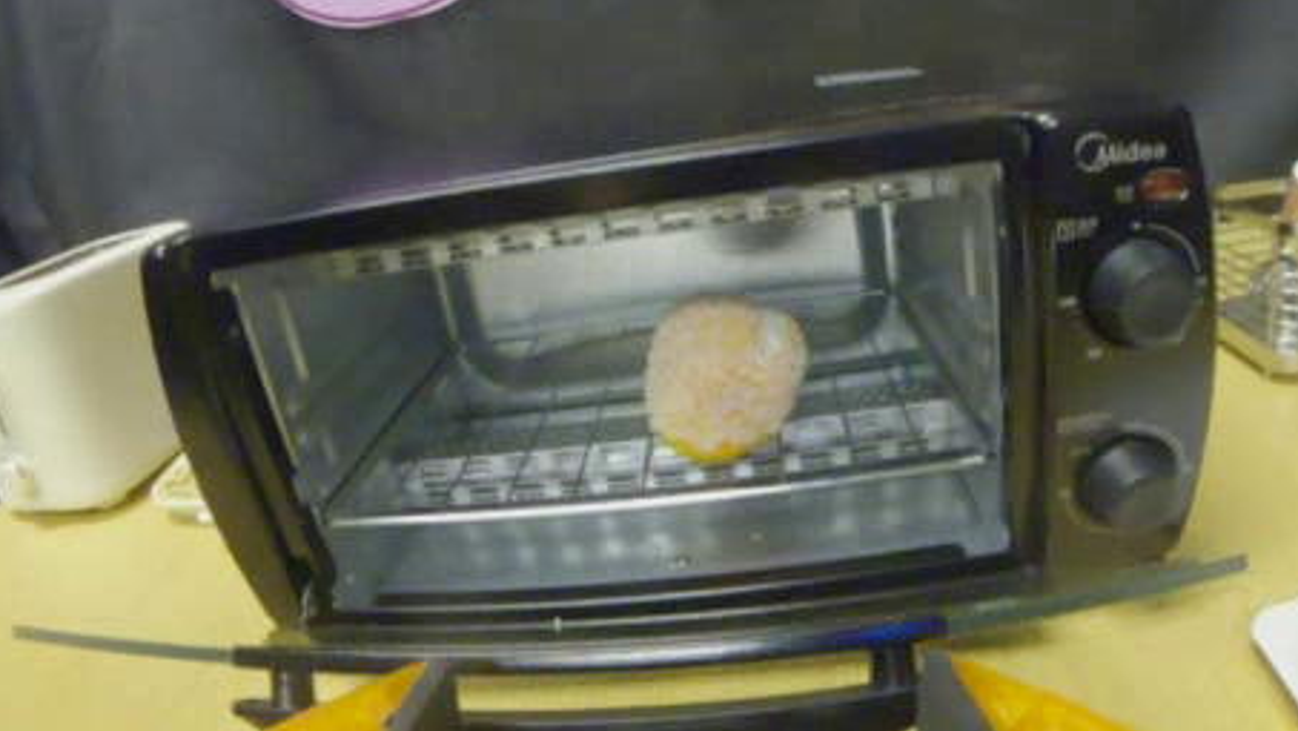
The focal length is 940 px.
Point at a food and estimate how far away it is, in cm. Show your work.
Location: (723, 379)
Opposite edges: (646, 382), (803, 382)
Size in the image = 803 - 646 = 157 px
Actual size ≈ 5.5 cm
Depth = focal length × actual size / size in the image = 940 × 5.5 / 157 = 32.9 cm
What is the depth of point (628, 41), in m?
0.74
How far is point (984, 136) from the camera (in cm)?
25.8
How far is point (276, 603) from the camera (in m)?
0.31
